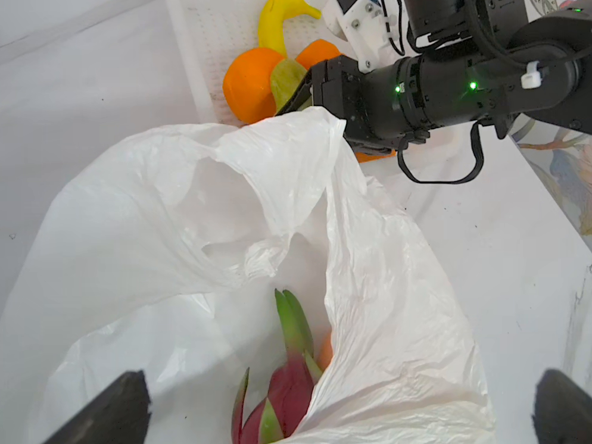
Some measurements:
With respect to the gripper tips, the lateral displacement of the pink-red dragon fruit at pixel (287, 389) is 3.8 cm to the left.
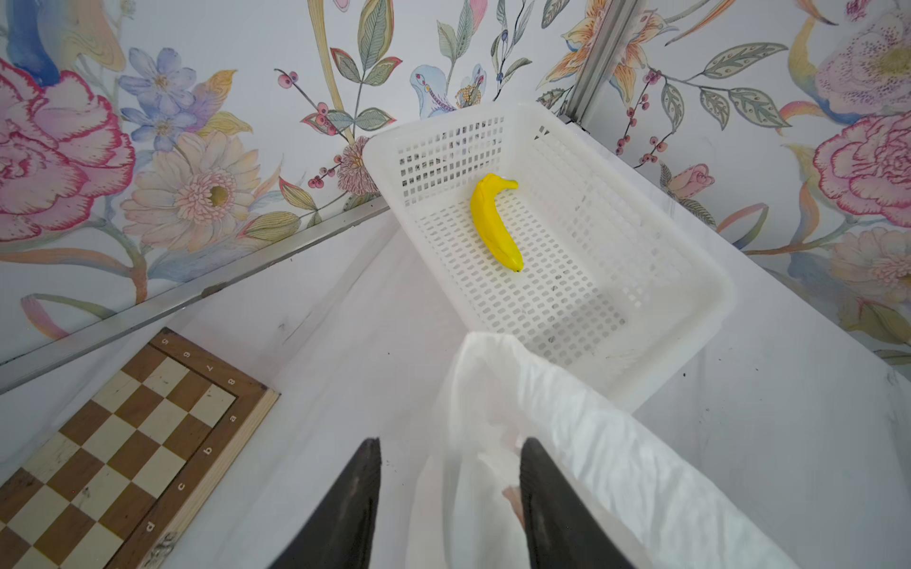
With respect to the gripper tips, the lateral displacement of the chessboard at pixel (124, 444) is 25.8 cm to the left.
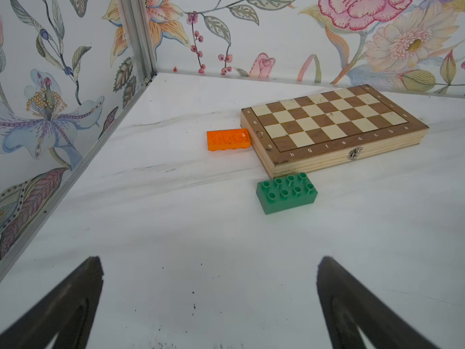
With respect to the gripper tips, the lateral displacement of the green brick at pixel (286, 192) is 9.2 cm to the right.
